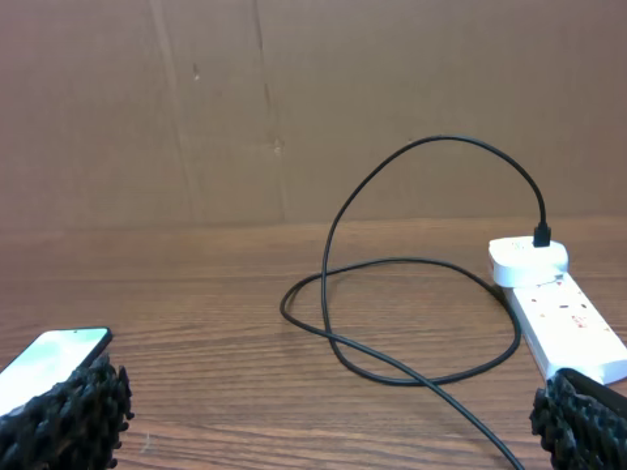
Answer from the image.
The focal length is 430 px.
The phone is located 41 cm from the end effector's fingertips.
